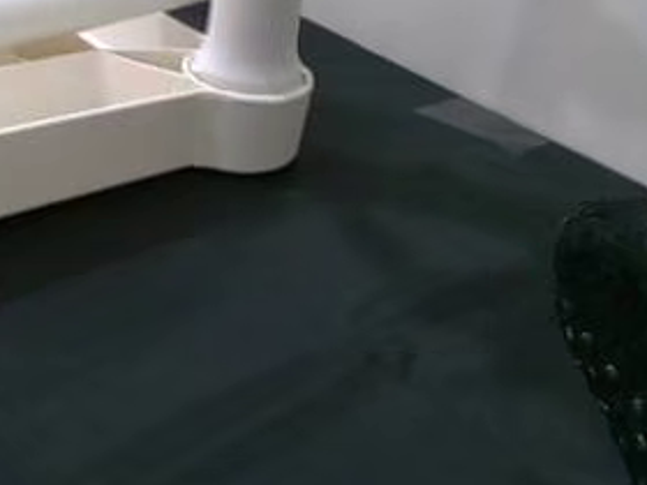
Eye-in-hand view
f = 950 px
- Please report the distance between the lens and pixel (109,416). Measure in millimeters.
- 259 mm.
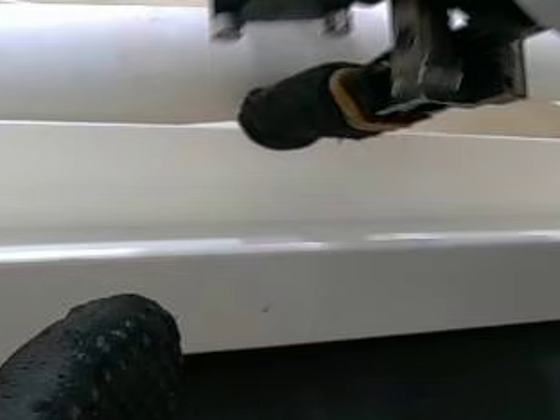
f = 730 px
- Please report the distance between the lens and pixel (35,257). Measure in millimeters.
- 152 mm.
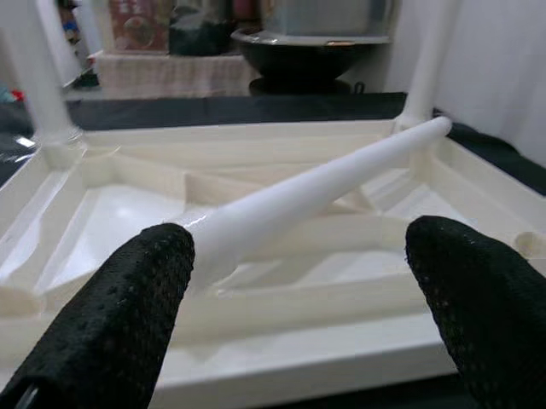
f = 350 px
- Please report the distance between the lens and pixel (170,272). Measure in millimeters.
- 84 mm.
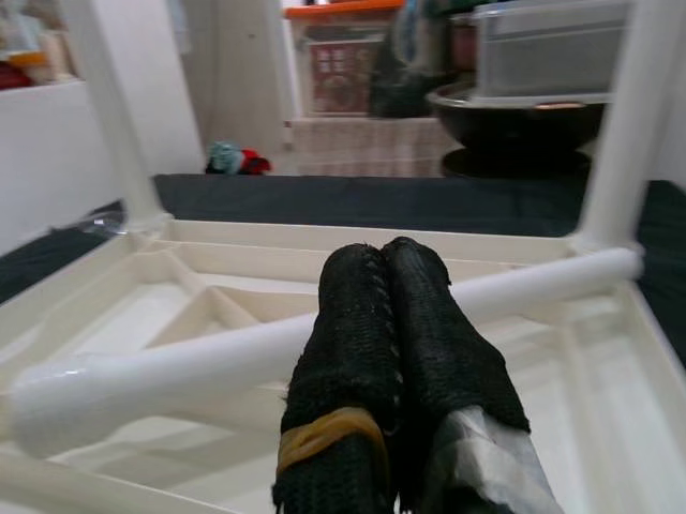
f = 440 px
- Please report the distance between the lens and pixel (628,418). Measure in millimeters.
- 229 mm.
